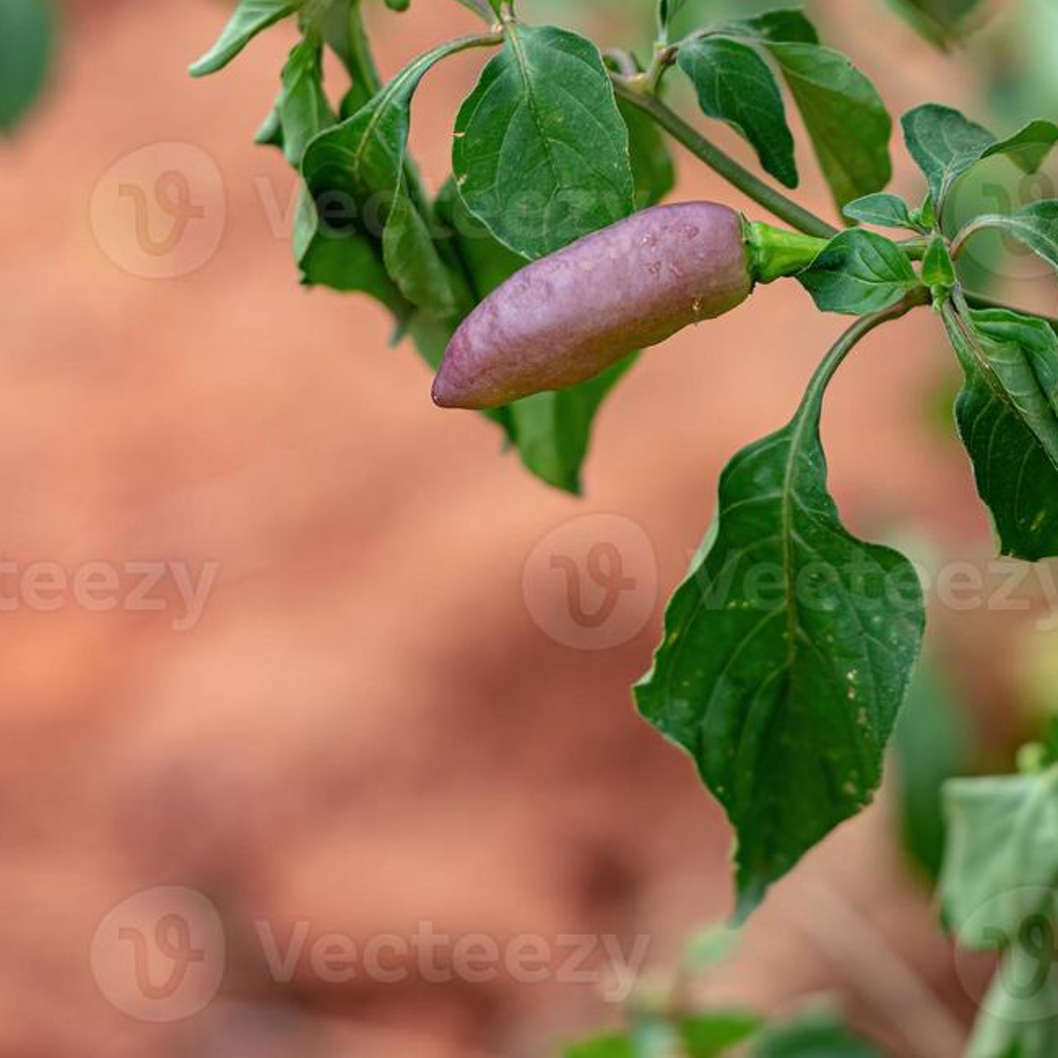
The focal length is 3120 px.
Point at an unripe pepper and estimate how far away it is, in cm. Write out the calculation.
Pixel: (598, 304)
Endpoints: (431, 390), (753, 225)
Size in pixels = √((753 - 431)² + (390 - 225)²) = 362 px
Real size ≈ 4.1 cm
Depth = focal length · real size / size in pixels = 3120 · 4.1 / 362 = 35.3 cm
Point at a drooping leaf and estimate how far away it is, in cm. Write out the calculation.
Pixel: (784, 657)
Endpoints: (746, 910), (813, 385)
Size in pixels = √((813 - 746)² + (910 - 385)²) = 529 px
Real size ≈ 6.7 cm
Depth = focal length · real size / size in pixels = 3120 · 6.7 / 529 = 39.5 cm
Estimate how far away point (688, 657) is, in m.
0.392
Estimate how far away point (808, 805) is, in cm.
40.0
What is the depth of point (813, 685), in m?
0.394
